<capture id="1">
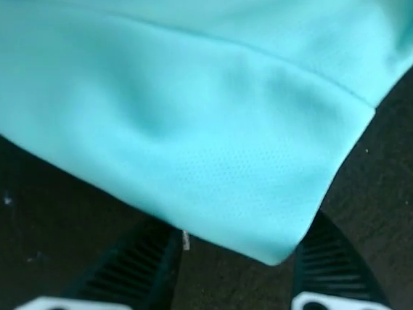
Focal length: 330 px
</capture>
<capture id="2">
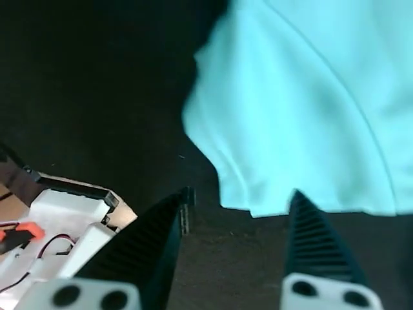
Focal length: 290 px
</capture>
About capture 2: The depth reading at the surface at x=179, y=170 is 19.3 centimeters.
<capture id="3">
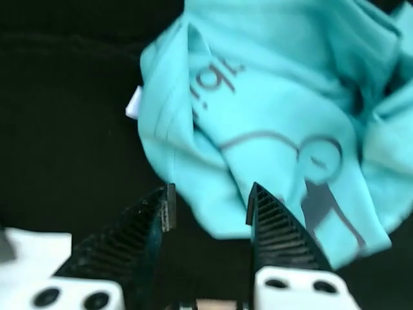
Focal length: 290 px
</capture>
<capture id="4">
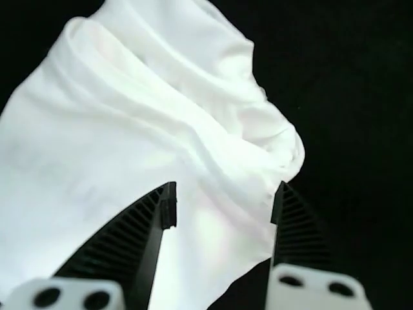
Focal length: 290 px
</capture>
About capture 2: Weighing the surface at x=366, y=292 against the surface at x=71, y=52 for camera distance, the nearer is the surface at x=366, y=292.
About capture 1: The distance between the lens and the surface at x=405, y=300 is 16.1 centimeters.
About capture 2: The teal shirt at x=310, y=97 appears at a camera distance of 14.4 centimeters.
